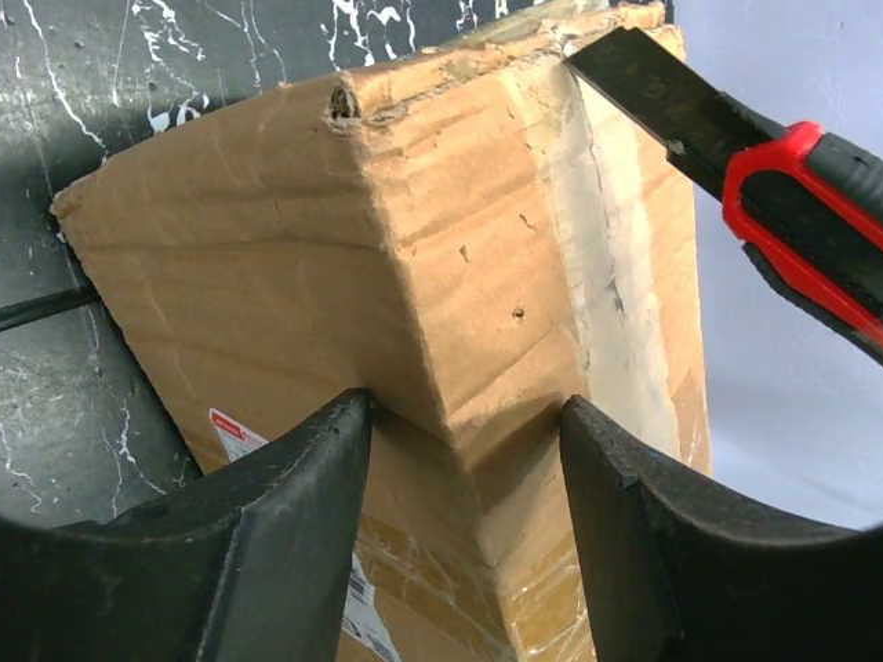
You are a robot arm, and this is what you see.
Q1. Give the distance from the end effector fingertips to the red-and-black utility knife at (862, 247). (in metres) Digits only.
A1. 0.093

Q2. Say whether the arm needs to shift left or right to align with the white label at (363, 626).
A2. left

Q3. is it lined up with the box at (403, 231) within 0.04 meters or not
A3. no

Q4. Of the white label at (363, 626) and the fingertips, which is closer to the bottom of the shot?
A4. the white label at (363, 626)

